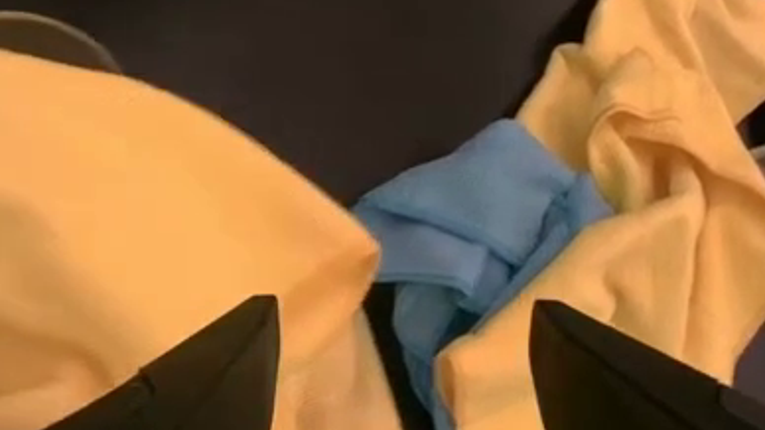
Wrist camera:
whats the distance gripper tips -> the blue towel at [472, 219]
(Unit: inches) Return JSON.

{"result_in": 8}

whats the distance gripper tips -> the yellow cloth at [2, 217]
(Unit: inches) Return JSON.

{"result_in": 4}

